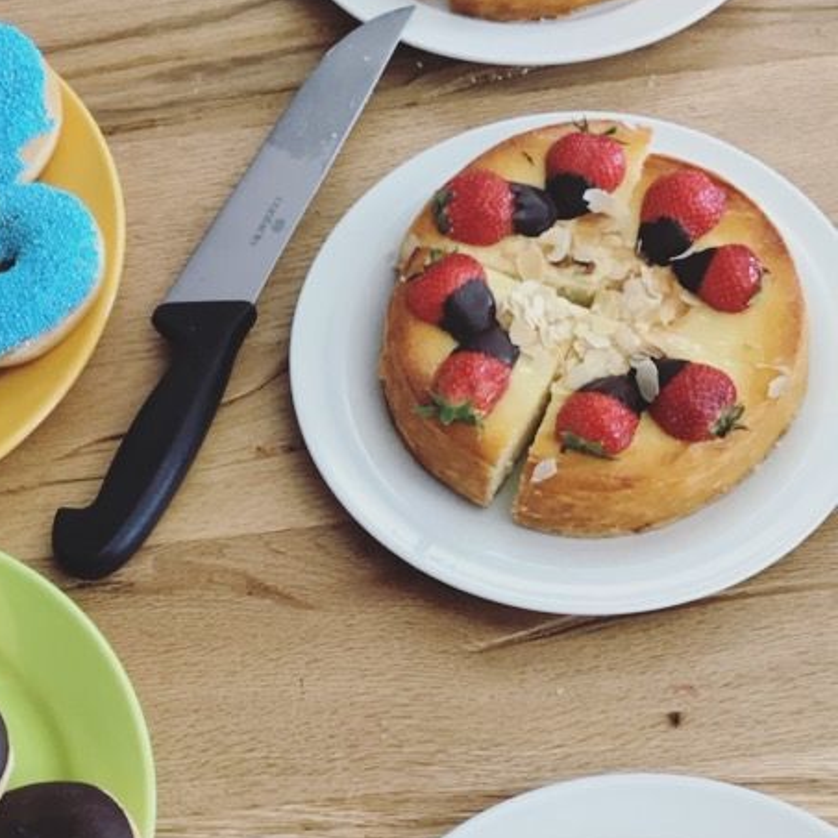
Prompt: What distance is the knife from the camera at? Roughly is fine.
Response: It's roughly 1.11 m from the lens.

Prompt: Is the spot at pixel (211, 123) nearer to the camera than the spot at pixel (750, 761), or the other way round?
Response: The spot at pixel (750, 761) sits closer.

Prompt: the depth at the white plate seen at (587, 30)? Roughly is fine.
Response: 1.15 m from the camera.

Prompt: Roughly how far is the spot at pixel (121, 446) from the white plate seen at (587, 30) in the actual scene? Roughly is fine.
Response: Just about 0.29 m.

